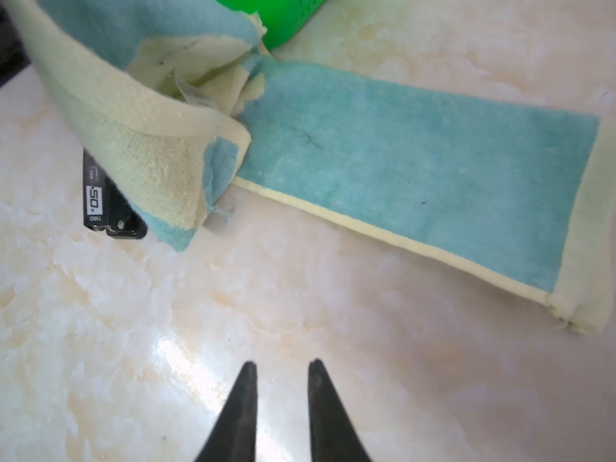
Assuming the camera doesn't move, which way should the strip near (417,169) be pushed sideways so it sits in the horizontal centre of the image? Left
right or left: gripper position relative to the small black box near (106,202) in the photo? Right
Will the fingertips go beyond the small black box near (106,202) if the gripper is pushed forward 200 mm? Yes
